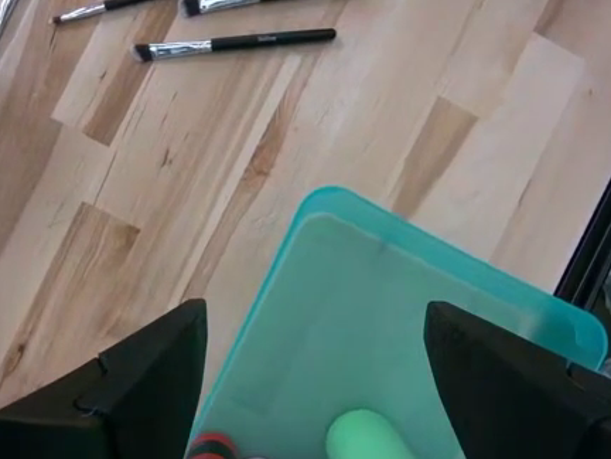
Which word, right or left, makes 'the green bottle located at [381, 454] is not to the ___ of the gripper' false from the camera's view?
Right.

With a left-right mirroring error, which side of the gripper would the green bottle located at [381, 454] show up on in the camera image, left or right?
Left.

